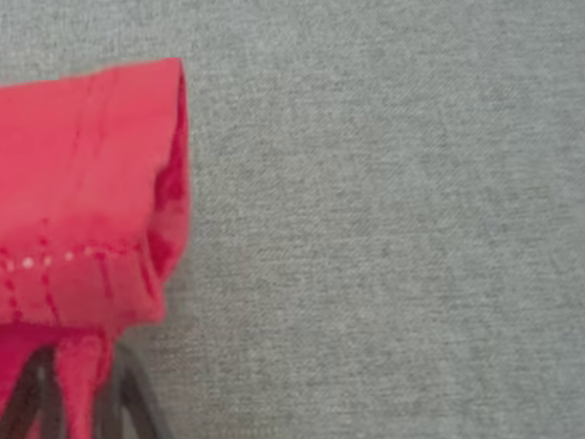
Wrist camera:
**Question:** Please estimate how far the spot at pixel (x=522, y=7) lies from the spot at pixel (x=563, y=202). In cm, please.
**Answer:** roughly 5.9 centimeters

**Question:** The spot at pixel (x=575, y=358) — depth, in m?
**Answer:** roughly 0.145 meters

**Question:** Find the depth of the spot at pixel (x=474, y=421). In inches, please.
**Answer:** roughly 5.4 inches

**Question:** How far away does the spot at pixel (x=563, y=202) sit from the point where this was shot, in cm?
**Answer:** roughly 16.4 centimeters

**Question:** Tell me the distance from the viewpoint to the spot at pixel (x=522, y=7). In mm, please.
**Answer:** roughly 197 millimeters

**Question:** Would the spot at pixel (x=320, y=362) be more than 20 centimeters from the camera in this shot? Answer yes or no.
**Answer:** no

